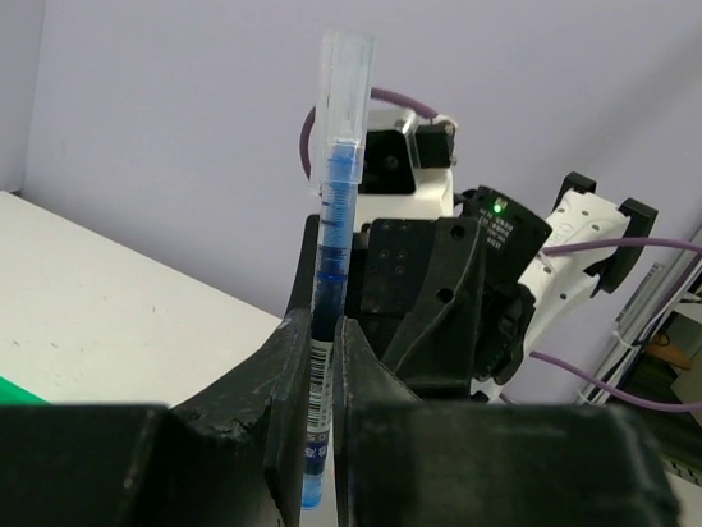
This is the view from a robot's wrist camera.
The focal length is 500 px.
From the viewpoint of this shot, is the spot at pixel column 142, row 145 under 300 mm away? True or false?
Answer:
False.
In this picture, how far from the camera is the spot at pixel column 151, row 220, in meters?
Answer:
0.841 m.
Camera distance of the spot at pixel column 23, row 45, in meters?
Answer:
0.754 m.
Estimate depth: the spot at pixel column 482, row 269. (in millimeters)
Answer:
244 mm.
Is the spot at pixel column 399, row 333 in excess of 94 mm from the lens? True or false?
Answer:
True.
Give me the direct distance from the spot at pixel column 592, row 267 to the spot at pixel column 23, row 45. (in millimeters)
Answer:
853 mm.
